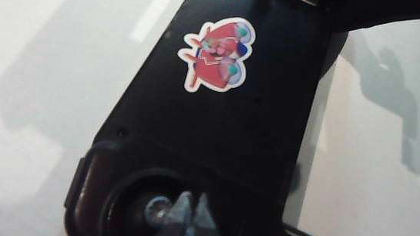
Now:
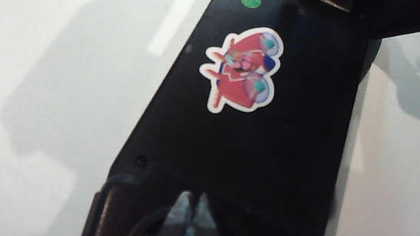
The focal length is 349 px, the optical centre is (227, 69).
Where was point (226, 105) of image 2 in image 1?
[201, 85]
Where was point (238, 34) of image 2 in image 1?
[214, 23]
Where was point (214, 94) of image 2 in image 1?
[191, 75]
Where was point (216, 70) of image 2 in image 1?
[193, 54]
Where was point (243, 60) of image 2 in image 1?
[218, 46]
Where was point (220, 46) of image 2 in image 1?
[197, 33]
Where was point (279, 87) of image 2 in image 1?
[250, 71]
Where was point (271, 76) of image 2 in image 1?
[243, 61]
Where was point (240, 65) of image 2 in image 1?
[215, 51]
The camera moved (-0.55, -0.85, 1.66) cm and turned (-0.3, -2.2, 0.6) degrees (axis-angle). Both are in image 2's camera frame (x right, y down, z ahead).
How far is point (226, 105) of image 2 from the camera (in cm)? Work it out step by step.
Match in image 1: (201, 85)
Lens distortion: small
Without the rotation = (201, 85) rotated by (0.3, 2.2, -0.6) degrees = (215, 83)
Parallax in y = 83 - 105 = -22 px
Pixels from centre = 83 - 69 = 14 px
Depth = (focal length * move down - pixels from centre * move ahead) / parallax = (349 * (-0.85) - 14 * 1.66) / (-22) = (-296.65 - 23.24) / (-22) = -319.89 / (-22) = 14.5 cm
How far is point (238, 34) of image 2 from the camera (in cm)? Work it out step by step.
Match in image 1: (214, 23)
Lens distortion: small
Without the rotation = (214, 23) rotated by (0.3, 2.2, -0.6) degrees = (227, 21)
Parallax in y = 21 - 34 = -13 px
Pixels from centre = 21 - 69 = -48 px
Depth = (focal length * move down - pixels from centre * move ahead) / parallax = (349 * (-0.85) - (-48) * 1.66) / (-13) = (-296.65 - (-79.68)) / (-13) = -216.97 / (-13) = 16.7 cm
